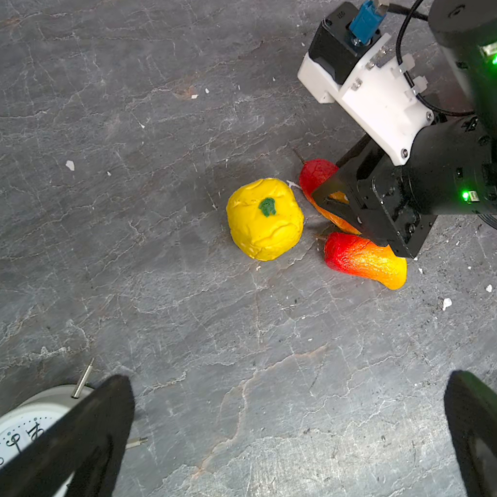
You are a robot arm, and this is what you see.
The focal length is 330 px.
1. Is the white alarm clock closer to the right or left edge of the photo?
left
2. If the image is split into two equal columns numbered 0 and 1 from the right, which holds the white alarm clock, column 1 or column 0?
column 1
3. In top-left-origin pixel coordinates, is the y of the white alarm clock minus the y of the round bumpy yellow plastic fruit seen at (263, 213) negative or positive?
positive
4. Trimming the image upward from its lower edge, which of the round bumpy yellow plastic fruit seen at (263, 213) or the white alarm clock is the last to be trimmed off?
the round bumpy yellow plastic fruit
